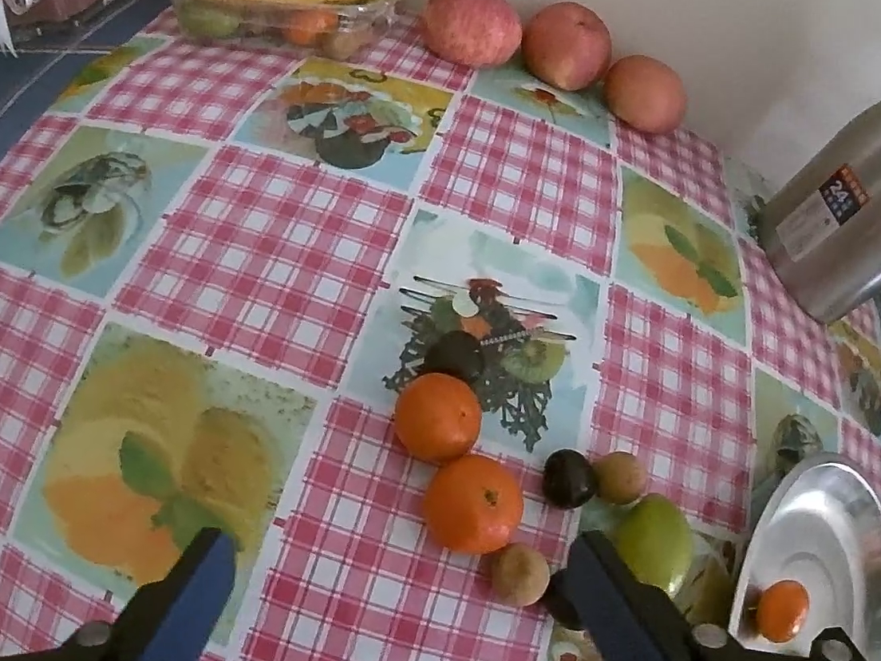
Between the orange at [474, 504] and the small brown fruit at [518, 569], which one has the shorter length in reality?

small brown fruit

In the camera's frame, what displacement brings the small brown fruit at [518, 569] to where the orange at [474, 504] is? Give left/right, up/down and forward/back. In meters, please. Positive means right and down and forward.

-0.020, -0.029, -0.007

